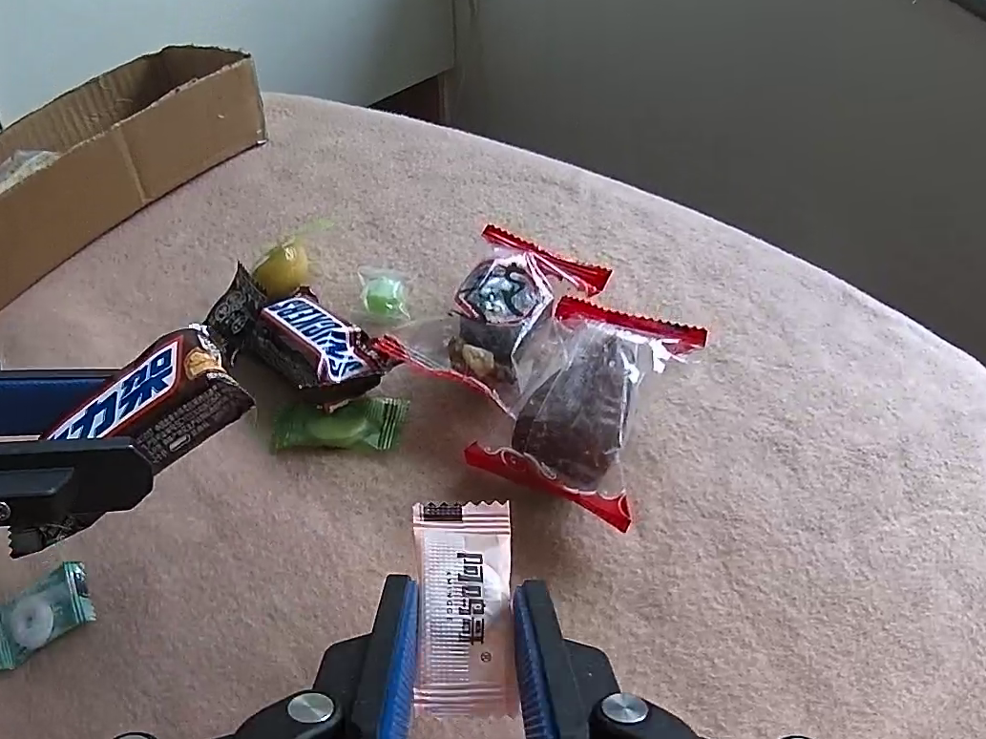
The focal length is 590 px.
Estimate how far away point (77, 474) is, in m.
0.115
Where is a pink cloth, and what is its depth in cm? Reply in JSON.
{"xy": [789, 512], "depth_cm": 17.7}
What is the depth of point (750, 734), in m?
0.136
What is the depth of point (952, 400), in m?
0.200
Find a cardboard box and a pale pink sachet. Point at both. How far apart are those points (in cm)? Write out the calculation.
Cardboard box: at (73, 178), depth ≈ 25.4 cm
Pale pink sachet: at (465, 618), depth ≈ 12.0 cm
Gap in the image plane ≈ 28.7 cm
Depth gap = 25.4 - 12.0 = 13.4 cm
Total distance = √(gap in the image plane² + depth gap²) = √(28.7² + 13.4²) = 31.7 cm
